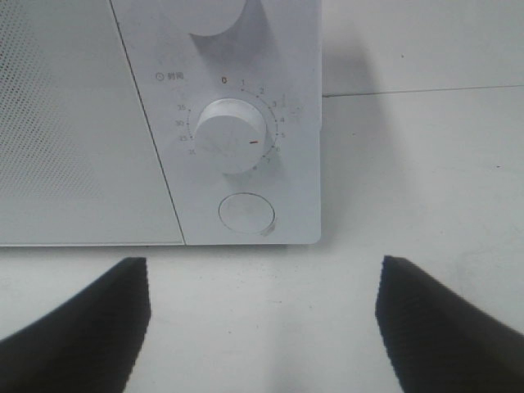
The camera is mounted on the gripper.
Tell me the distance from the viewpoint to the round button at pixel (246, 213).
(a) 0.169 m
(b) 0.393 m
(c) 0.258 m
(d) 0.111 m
(c) 0.258 m
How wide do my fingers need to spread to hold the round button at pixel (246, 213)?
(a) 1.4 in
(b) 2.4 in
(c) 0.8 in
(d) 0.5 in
(a) 1.4 in
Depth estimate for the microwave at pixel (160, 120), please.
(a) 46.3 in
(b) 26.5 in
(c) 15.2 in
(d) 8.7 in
(d) 8.7 in
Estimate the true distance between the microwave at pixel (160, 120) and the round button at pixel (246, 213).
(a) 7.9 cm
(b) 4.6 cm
(a) 7.9 cm
